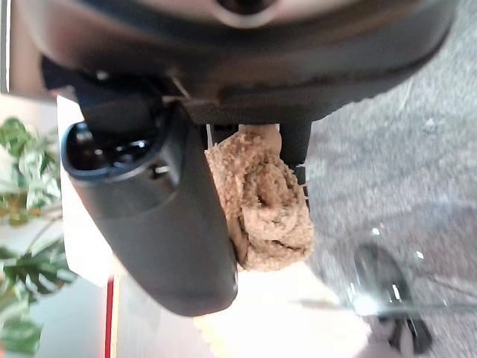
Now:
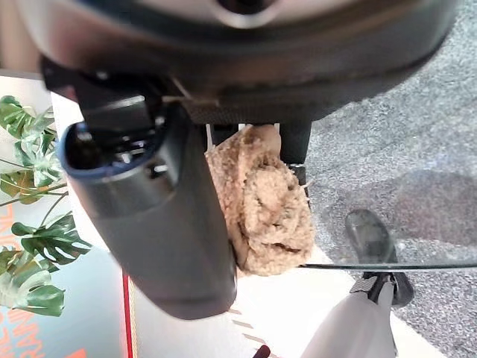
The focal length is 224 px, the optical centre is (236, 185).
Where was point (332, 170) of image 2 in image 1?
[338, 201]
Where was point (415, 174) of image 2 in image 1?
[425, 206]
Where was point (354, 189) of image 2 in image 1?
[362, 221]
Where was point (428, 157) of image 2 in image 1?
[438, 190]
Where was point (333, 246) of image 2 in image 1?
[341, 283]
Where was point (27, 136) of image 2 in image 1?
[27, 155]
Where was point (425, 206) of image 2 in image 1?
[438, 242]
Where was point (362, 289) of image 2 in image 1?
[379, 334]
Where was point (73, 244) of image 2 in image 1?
[57, 271]
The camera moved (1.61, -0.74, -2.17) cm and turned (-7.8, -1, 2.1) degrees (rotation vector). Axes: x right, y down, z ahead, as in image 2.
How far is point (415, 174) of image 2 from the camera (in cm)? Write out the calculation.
Match in image 1: (425, 206)
Lens distortion: small
Corrected for the turn = (425, 206) rotated by (7.8, 1, -2.1) degrees = (432, 168)
Parallax in x = 432 − 415 = 17 px
Pixels from centre = 432 − 236 = 196 px
Depth = (focal length × move right − pixels from centre × move ahead) ÷ parallax = (224 × 1.61 − 196 × (-2.17)) ÷ 17 = (360.64 − (-425.32)) ÷ 17 = 785.96 ÷ 17 = 46.2 cm
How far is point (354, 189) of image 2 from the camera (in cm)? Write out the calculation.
Match in image 1: (362, 221)
Lens distortion: small
Corrected for the turn = (362, 221) rotated by (7.8, 1, -2.1) degrees = (366, 186)
Parallax in x = 366 − 354 = 12 px
Pixels from centre = 366 − 236 = 130 px
Depth = (focal length × move right − pixels from centre × move ahead) ÷ parallax = (224 × 1.61 − 130 × (-2.17)) ÷ 12 = (360.64 − (-282.1)) ÷ 12 = 642.74 ÷ 12 = 53.6 cm
